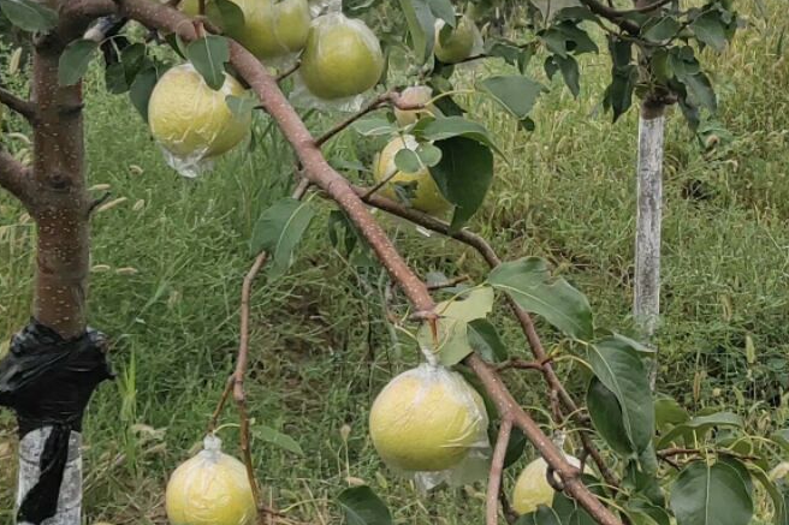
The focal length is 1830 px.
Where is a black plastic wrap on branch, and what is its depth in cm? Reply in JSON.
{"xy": [49, 400], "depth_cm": 167.9}
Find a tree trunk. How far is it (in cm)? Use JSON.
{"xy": [66, 106], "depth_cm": 161.3}
